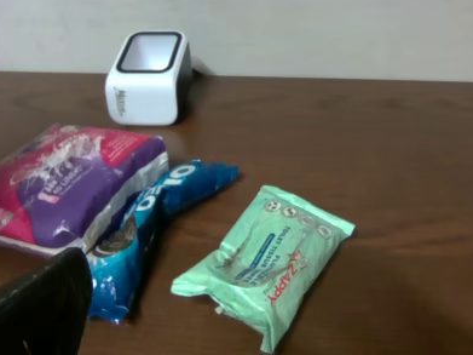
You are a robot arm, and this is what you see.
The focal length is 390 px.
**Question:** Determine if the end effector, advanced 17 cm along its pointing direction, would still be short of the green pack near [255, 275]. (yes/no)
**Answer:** no

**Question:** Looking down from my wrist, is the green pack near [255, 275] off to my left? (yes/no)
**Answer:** yes

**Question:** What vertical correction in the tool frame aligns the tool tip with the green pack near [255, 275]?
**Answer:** down: 11.9 cm

